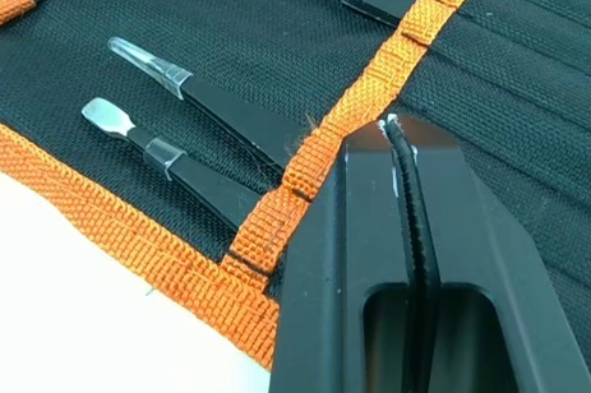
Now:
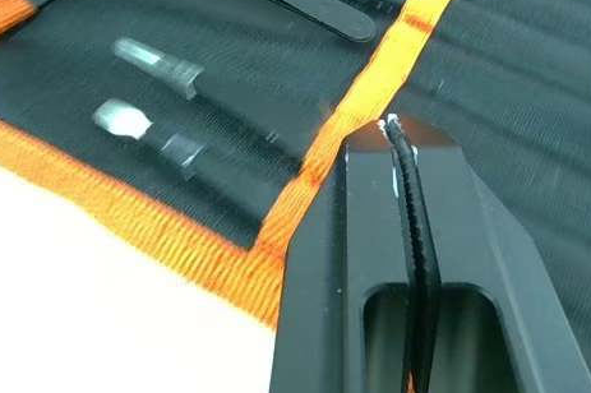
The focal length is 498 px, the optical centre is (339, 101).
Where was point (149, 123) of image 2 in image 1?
[133, 125]
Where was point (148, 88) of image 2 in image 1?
[135, 90]
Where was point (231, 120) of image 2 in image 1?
[216, 126]
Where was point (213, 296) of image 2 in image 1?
[179, 306]
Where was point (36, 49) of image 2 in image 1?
[30, 42]
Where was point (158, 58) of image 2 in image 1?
[150, 59]
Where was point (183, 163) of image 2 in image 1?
[161, 168]
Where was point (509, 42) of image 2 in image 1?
[507, 65]
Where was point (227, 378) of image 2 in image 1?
[185, 391]
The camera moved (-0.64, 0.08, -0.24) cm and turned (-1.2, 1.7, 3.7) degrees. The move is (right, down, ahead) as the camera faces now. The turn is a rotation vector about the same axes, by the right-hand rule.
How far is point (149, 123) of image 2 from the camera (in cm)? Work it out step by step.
Same point in image 1: (133, 125)
Lens distortion: small
With the camera's turn undone = (133, 125) rotated by (1.2, -1.7, -3.7) degrees = (117, 129)
Disparity in x = 117 - 149 = -32 px
Pixels from centre = 117 - 339 = -222 px
Depth = (focal length * move right - pixels from centre * move ahead) / disparity = (498 * (-0.64) - (-222) * (-0.24)) / (-32) = (-318.72 - 53.28) / (-32) = -372 / (-32) = 11.6 cm
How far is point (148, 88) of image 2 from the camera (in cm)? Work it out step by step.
Same point in image 1: (135, 90)
Lens distortion: small
With the camera's turn undone = (135, 90) rotated by (1.2, -1.7, -3.7) degrees = (117, 93)
Disparity in x = 117 - 148 = -31 px
Pixels from centre = 117 - 339 = -222 px
Depth = (focal length * move right - pixels from centre * move ahead) / disparity = (498 * (-0.64) - (-222) * (-0.24)) / (-31) = (-318.72 - 53.28) / (-31) = -372 / (-31) = 12.0 cm
